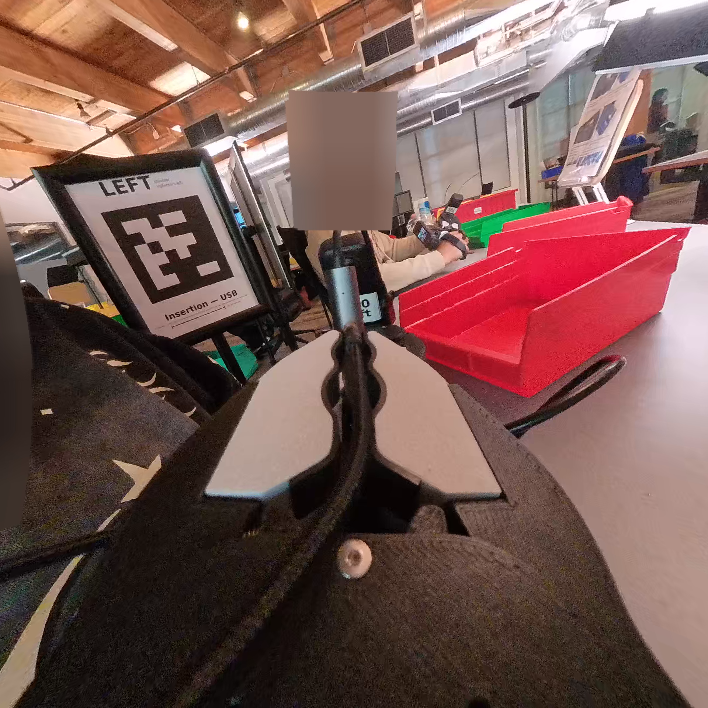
Give me the range from the camera to the red bin at <544, 306>.
1) 0.26 m
2) 0.16 m
Answer: 1
Work out which of the grey table at <632, 479> and the hub at <342, 295> is closer to the camera.
1) the hub
2) the grey table
Answer: 1
Less than 2 m from the camera: is that where the point at <412, 51> is?
1) No
2) Yes
Answer: 1
At what distance from the camera does the point at <299, 4> appear?
1) 2.99 m
2) 5.70 m
Answer: 1
Does the gap between the lens and the point at <388, 426> exceed 0.2 m?
1) No
2) Yes
Answer: 1
I'm wondering how far the red bin at <544, 306> is from the grey table at <632, 479>.
1) 0.14 m
2) 0.07 m
Answer: 1
Need the farther of the point at <172, 127> and the point at <642, 162> from the camera.
1) the point at <642, 162>
2) the point at <172, 127>
Answer: 2
